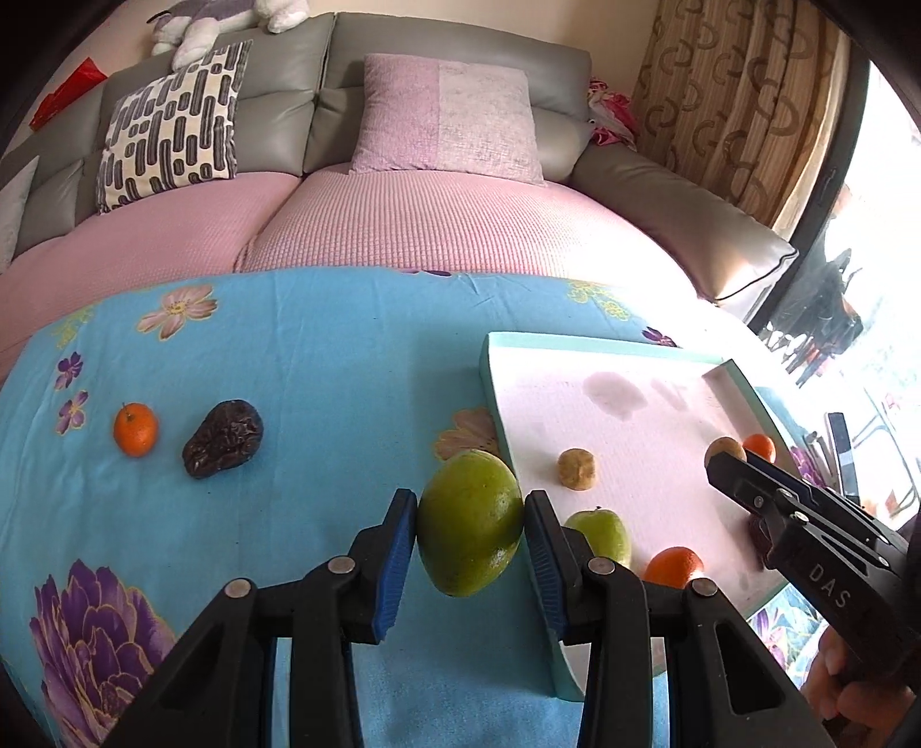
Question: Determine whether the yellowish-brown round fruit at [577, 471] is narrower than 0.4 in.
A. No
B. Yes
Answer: A. No

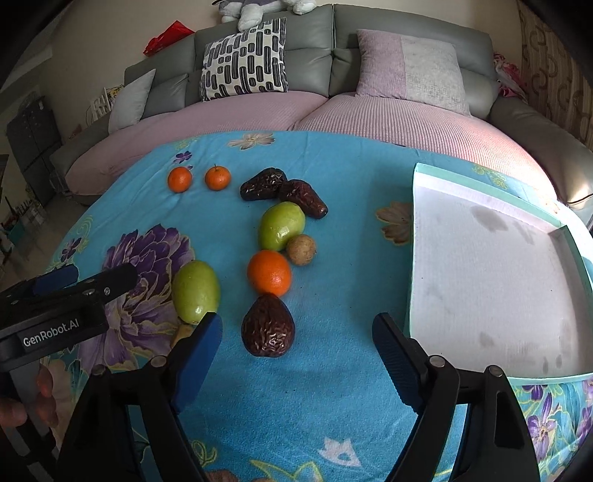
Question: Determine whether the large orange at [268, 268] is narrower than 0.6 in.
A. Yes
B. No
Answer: B. No

